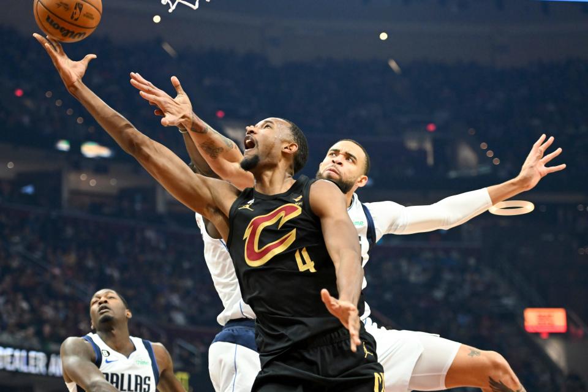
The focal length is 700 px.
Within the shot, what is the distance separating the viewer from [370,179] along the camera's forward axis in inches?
901

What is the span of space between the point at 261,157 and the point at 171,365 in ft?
11.6

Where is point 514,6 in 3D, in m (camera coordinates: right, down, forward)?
(7.88, -6.78, 25.14)

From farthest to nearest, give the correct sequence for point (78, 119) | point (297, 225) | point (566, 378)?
point (78, 119) > point (566, 378) > point (297, 225)

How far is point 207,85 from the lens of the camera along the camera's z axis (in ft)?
79.2

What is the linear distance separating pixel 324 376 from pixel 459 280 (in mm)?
19051

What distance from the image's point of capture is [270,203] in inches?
127

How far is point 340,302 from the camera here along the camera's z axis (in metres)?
2.63

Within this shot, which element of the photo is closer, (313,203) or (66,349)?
(313,203)

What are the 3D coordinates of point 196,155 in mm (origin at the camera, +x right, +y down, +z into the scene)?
(-643, -264, 4625)

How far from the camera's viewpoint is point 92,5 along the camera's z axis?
4.27 m

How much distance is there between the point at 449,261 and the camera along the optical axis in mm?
21828

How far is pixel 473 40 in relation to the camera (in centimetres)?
2542

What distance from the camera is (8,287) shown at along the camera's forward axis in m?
17.3

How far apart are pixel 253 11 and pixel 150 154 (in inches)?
885

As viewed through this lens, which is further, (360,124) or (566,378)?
(360,124)

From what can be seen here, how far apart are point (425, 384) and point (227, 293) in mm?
1390

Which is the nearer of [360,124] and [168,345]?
[168,345]

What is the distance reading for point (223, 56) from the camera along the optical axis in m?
24.7

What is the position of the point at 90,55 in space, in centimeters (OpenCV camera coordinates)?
(-107, -74, 369)

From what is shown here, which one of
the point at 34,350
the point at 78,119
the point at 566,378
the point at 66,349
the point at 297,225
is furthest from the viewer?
the point at 78,119

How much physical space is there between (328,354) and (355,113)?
22068 millimetres

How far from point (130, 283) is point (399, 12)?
13.4 meters
